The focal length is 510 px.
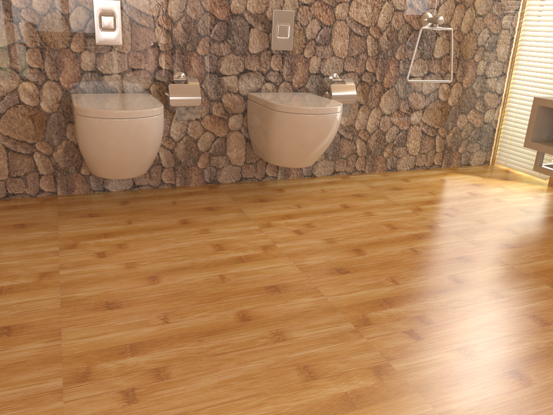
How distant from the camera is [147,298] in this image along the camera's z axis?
5.50 feet

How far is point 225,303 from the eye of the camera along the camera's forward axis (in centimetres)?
167

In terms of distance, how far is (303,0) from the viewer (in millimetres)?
2690

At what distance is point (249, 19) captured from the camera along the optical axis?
2.62 m

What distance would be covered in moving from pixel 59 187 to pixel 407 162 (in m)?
2.08

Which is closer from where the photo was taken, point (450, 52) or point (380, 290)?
point (380, 290)

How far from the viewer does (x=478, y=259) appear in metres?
2.09

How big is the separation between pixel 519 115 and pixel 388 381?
2.65 meters

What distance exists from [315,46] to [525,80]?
147cm

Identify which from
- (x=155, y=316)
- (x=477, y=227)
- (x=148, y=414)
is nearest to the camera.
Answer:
(x=148, y=414)

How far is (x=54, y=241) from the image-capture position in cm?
205

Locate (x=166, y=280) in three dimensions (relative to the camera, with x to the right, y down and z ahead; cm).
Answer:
(-39, 25, 180)

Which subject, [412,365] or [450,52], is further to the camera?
[450,52]

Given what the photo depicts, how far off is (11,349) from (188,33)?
1.71 metres

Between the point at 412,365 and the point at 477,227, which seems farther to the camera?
the point at 477,227

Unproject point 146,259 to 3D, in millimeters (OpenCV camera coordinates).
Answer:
(-495, 197, 1946)

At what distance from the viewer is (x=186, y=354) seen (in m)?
1.41

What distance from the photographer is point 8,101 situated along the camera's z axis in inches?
91.5

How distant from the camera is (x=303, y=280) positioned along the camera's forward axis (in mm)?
1847

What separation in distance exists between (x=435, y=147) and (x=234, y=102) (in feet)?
4.66

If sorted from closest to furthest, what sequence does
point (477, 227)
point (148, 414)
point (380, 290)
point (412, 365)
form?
point (148, 414)
point (412, 365)
point (380, 290)
point (477, 227)

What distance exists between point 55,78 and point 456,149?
2476 millimetres

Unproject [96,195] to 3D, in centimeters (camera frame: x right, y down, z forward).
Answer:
(-91, -6, 260)
